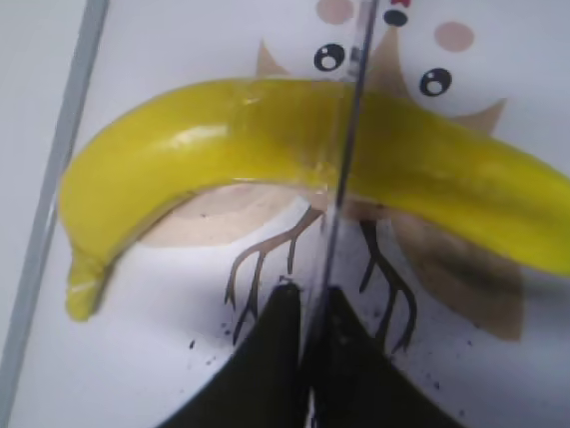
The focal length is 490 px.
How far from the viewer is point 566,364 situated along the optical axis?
0.571 feet

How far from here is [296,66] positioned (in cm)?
17.4

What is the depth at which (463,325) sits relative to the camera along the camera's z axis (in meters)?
0.176

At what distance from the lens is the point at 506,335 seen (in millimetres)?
175

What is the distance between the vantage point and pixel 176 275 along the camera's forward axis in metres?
0.184

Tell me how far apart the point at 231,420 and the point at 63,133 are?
0.152 metres

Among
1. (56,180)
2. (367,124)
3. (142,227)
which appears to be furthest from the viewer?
(56,180)

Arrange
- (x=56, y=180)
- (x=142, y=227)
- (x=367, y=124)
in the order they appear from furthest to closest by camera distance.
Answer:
1. (x=56, y=180)
2. (x=142, y=227)
3. (x=367, y=124)

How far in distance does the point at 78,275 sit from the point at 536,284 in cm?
16.1

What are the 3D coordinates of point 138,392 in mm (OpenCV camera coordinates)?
(-55, 66, 188)

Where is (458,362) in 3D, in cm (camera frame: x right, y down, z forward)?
(6.2, 5.3, 17.7)

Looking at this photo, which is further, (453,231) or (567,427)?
(567,427)

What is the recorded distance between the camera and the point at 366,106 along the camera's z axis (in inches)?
5.65

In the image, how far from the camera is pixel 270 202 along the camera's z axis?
17.9 centimetres

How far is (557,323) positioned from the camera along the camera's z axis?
0.174 m

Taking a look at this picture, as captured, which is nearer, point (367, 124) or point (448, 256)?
point (367, 124)

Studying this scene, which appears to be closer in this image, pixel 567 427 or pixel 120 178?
pixel 120 178

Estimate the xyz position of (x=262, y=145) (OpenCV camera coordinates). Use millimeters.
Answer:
(-7, -21, 146)

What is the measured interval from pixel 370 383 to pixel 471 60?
13.2 centimetres

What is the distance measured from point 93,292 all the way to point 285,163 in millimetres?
87

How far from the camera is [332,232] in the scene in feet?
0.583

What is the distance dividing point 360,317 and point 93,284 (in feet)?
0.315

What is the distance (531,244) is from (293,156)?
76 mm
